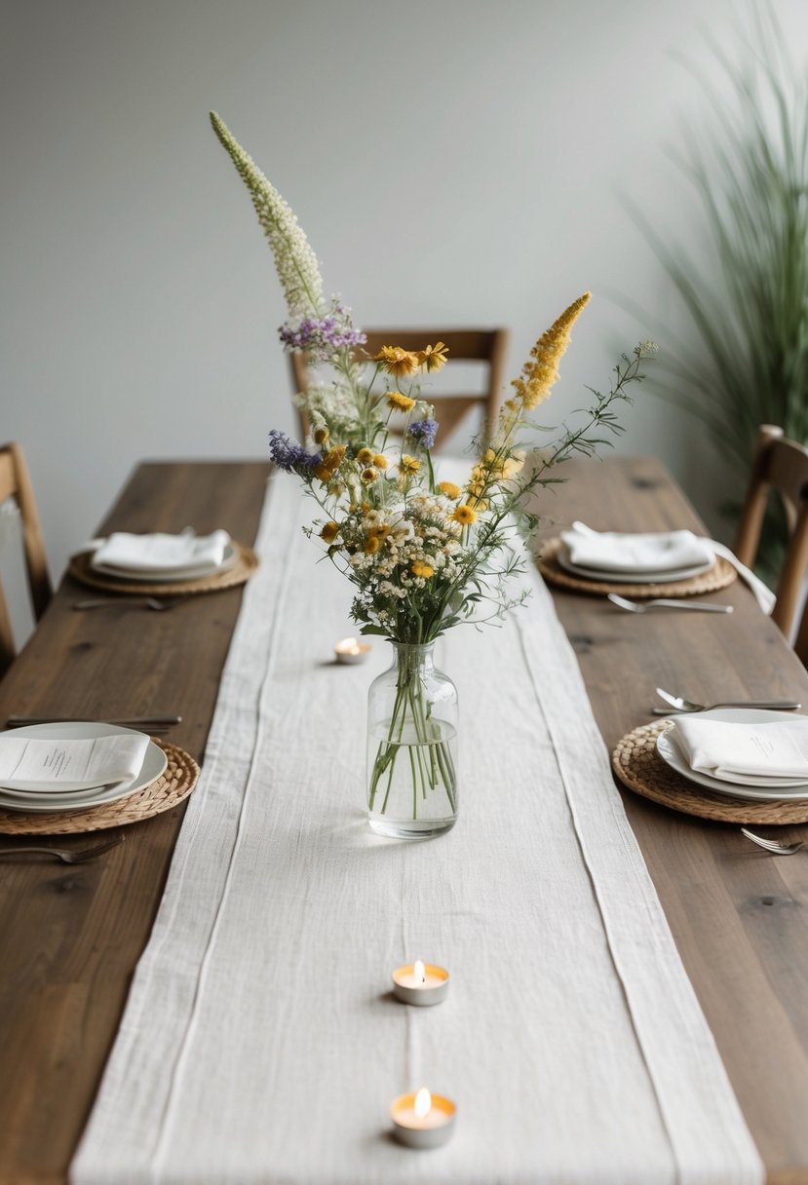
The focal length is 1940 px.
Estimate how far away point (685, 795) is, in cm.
201.5
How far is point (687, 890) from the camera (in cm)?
187.5
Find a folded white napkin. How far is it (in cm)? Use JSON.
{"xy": [657, 555], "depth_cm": 263.0}
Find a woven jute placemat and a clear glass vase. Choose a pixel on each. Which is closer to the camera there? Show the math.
Woven jute placemat: pixel (635, 591), depth ≈ 255.5 cm
Clear glass vase: pixel (412, 746), depth ≈ 195.9 cm
Comparison: 195.9 < 255.5
Answer: clear glass vase
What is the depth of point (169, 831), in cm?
198.3
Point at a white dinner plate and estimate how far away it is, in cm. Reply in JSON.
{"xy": [631, 576], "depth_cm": 258.5}
